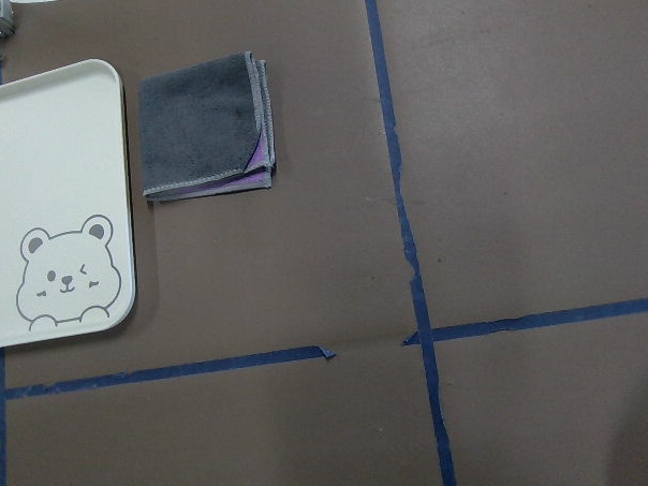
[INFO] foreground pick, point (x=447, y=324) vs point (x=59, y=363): Point (x=447, y=324)
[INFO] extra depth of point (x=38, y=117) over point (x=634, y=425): 16.5cm
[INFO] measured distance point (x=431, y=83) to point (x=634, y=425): 30.4cm
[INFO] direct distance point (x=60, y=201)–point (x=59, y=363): 15.5cm
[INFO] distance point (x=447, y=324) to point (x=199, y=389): 21.5cm
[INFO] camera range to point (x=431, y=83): 42.4cm
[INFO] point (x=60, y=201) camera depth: 48.6cm
